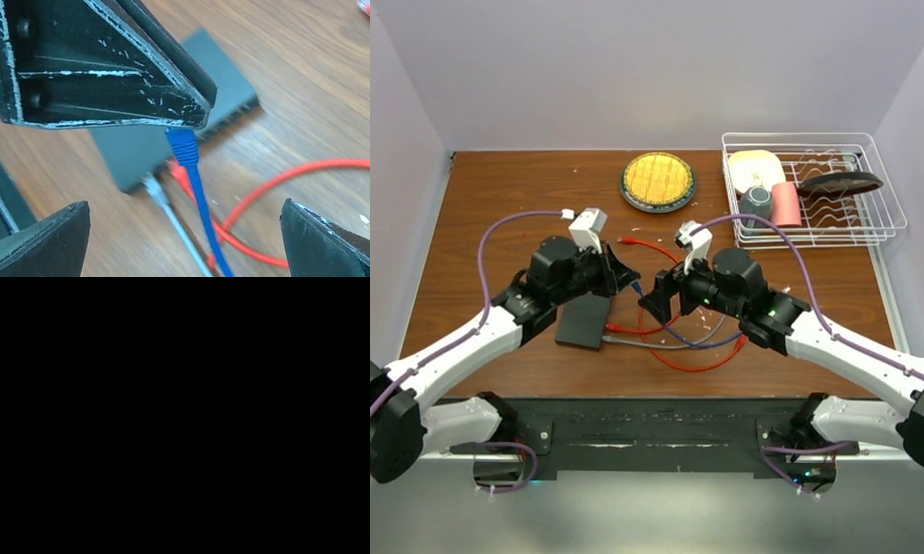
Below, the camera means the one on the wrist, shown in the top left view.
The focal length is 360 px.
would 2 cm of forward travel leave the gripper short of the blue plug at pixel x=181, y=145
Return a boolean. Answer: true
